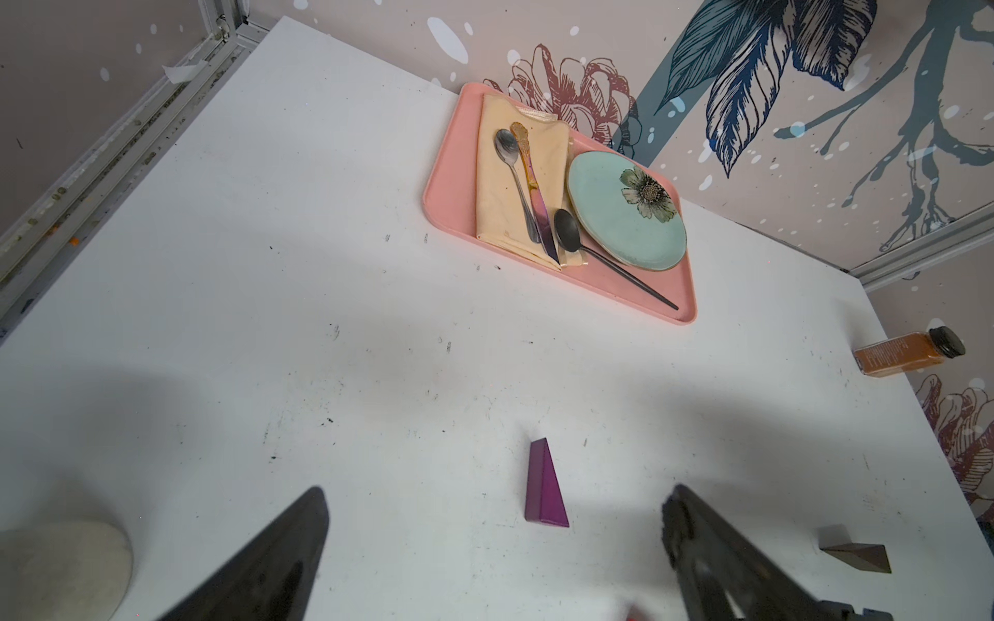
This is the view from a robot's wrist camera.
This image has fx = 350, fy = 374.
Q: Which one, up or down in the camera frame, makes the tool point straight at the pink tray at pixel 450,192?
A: Go up to aim at the pink tray at pixel 450,192.
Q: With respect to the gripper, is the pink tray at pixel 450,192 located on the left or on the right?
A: I'd say left.
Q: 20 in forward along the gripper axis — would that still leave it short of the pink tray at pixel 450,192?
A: no
